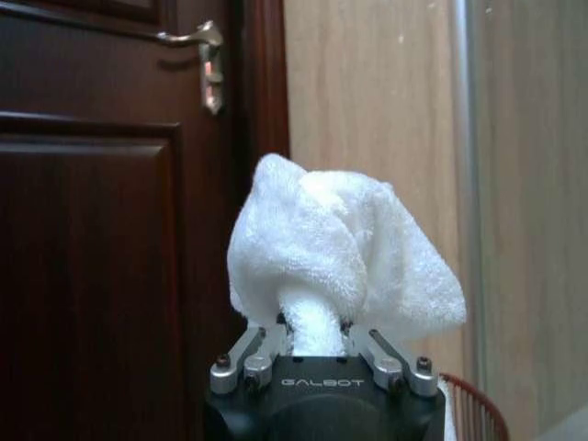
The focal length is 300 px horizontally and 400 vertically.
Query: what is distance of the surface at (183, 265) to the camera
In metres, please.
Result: Around 0.627 m.
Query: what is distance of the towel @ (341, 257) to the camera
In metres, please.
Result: Around 0.189 m.
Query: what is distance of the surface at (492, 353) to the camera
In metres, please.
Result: Around 0.848 m.
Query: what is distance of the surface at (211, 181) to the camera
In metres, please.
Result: Around 0.651 m.
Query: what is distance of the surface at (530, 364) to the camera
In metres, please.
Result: Around 0.941 m.
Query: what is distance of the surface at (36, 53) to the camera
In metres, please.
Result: Around 0.530 m.
